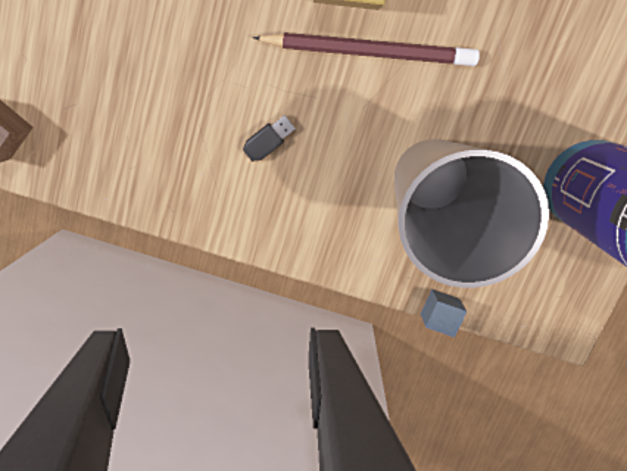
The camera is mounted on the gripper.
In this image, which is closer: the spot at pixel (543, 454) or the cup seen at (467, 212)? I'd say the cup seen at (467, 212).
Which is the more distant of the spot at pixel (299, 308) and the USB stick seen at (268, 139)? That would be the spot at pixel (299, 308).
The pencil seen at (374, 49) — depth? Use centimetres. Looks like 35.7 cm.
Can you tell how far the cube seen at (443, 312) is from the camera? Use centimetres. The depth is 40.2 cm.
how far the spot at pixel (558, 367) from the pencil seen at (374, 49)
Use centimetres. 105.5 cm
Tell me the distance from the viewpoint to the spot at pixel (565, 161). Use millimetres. The depth is 374 mm.
